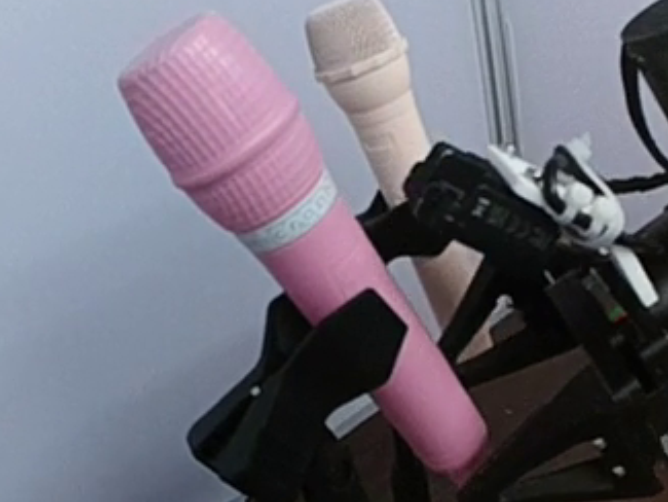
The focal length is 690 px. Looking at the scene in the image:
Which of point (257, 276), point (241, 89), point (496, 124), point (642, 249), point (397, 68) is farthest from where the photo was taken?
point (496, 124)

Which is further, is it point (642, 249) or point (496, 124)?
point (496, 124)

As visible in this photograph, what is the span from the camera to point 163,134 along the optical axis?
194 mm

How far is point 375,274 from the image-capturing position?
23.4 centimetres

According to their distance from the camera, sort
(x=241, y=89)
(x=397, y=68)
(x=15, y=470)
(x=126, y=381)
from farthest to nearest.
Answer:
(x=126, y=381), (x=15, y=470), (x=397, y=68), (x=241, y=89)

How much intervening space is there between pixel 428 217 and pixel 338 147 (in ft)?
1.72

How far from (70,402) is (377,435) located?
0.33 m

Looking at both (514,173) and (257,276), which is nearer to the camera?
(514,173)

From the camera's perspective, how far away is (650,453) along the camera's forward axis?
0.23 meters

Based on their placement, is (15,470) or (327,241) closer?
(327,241)

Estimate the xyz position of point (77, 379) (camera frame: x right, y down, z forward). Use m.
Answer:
(-0.220, 0.105, 0.556)

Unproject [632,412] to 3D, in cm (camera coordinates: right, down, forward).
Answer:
(10.2, 5.3, 21.7)

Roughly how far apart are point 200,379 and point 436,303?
12.55 inches

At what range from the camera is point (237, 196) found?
20.3 cm

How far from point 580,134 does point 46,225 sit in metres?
0.65

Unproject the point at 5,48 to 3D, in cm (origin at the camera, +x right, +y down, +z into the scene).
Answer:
(-25.4, -16.4, 48.8)

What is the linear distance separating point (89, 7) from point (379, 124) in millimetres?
322

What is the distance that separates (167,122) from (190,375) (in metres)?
0.48

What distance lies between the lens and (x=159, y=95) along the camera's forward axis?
0.617 ft

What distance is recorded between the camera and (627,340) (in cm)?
22.5

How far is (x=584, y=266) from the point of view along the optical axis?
245mm

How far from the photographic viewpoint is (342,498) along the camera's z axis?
245 mm

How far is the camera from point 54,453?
54.3 centimetres
